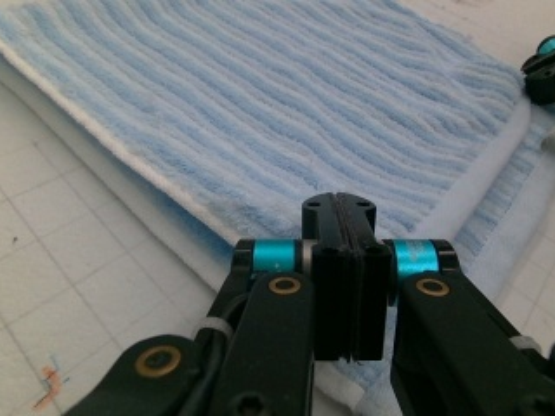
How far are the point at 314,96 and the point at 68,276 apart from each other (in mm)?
145

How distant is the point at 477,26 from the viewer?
323 mm

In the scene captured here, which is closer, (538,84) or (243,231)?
(243,231)

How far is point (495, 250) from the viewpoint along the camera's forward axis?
156 mm

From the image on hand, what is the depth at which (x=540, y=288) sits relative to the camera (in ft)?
0.480

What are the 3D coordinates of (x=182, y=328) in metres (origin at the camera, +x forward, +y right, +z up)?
(0.120, -0.030, -0.038)

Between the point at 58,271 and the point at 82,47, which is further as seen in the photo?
the point at 82,47

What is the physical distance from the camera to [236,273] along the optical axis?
83mm

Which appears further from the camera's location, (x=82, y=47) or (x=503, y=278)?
(x=82, y=47)

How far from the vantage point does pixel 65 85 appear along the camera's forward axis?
17.6cm

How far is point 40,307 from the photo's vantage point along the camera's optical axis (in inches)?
4.69

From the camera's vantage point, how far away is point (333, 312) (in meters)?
0.081

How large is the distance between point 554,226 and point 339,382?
0.144 metres

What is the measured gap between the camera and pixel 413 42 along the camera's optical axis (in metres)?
0.260

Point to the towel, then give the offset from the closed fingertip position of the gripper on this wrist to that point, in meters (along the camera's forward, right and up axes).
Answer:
(278,96), offset (0.089, -0.016, 0.066)

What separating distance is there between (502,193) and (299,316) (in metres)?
0.160

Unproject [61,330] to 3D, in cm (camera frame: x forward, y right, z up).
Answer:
(11.5, -6.5, -3.7)

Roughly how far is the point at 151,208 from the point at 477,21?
341mm
